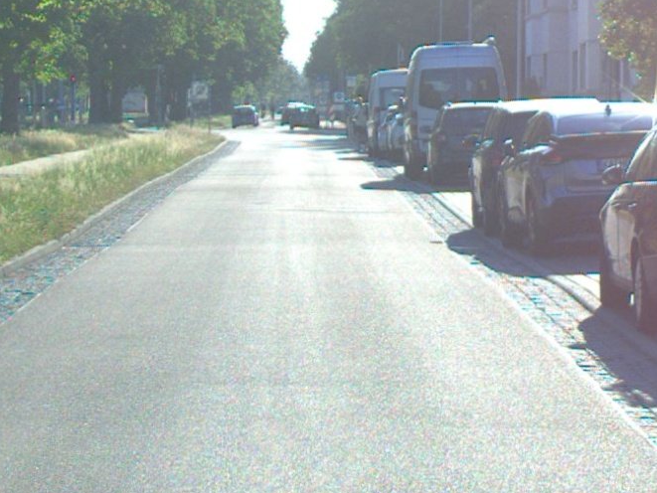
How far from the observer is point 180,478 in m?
14.6

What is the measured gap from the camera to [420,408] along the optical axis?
58.7ft

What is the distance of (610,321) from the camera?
24.9 metres

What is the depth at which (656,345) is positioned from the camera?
895 inches

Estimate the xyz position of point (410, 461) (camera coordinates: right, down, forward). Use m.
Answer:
(0.37, 0.96, 15.42)

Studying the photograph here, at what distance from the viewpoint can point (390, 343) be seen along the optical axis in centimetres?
2220

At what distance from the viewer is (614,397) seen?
19.0m

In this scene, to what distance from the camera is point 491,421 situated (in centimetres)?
1743

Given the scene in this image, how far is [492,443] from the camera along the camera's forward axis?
16.3 metres

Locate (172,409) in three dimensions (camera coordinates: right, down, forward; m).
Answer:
(-0.82, 0.84, 17.79)

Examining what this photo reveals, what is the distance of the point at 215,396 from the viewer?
18.4m

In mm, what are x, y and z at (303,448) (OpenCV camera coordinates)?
(-115, 939, 15923)
